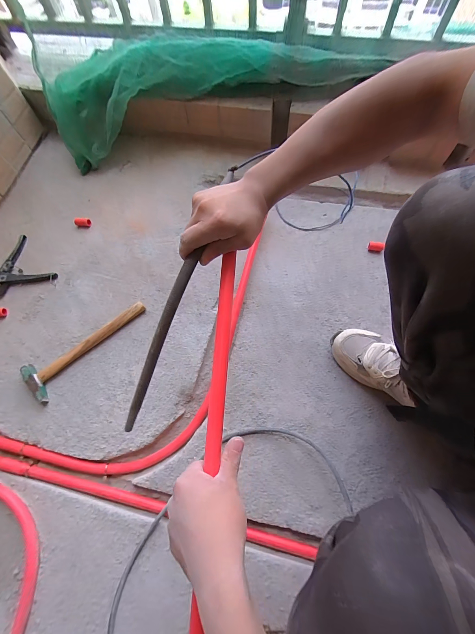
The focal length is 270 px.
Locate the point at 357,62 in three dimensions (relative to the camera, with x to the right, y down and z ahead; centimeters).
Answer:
(29.3, -61.9, 66.4)

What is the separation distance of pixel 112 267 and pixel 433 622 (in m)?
0.777

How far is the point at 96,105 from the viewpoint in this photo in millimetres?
761

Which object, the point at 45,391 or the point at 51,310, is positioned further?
the point at 51,310

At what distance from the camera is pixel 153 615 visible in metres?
0.476

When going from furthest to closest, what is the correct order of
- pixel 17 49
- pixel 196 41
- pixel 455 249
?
pixel 17 49
pixel 196 41
pixel 455 249

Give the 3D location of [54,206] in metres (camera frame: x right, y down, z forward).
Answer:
(-0.545, -0.329, 0.814)

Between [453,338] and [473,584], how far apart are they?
16.3 cm

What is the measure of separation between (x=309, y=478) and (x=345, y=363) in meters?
0.242

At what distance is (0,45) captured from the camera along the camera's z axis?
814 millimetres

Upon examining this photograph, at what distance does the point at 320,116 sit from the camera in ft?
1.074

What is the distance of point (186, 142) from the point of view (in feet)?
2.798

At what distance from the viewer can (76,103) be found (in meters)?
0.751

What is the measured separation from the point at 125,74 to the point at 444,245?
2.901 ft

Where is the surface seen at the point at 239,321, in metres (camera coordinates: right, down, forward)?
(0.005, 0.011, 0.668)

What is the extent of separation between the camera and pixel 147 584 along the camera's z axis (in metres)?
0.490

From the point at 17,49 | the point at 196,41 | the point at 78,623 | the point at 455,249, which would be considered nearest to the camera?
the point at 455,249

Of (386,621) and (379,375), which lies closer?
(386,621)

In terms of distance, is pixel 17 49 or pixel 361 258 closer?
pixel 361 258

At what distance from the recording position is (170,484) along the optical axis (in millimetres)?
547

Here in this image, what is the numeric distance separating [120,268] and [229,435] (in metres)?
0.501

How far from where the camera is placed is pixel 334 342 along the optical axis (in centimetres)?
60.1

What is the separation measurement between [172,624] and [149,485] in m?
0.216
